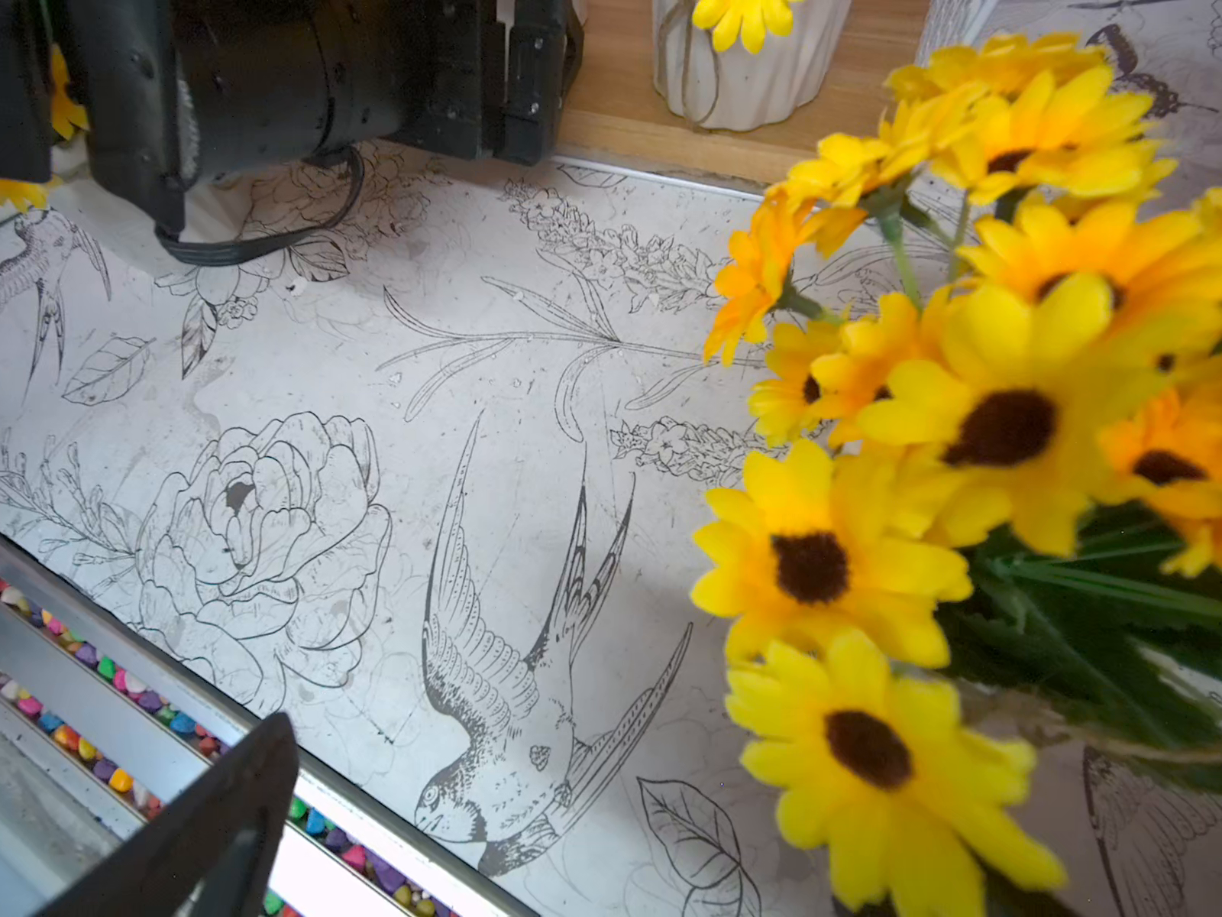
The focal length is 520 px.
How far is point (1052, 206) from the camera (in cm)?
9.5
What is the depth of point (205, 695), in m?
0.23
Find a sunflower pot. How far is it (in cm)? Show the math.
Pixel: (736, 90)
Edges: (654, 65), (828, 65)
Size in the image = 828 - 654 = 174 px
Physical size ~ 8.1 cm
Distance from the camera = focal length * physical size / size in the image = 520 * 8.1 / 174 = 24.2 cm
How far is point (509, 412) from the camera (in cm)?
25.1
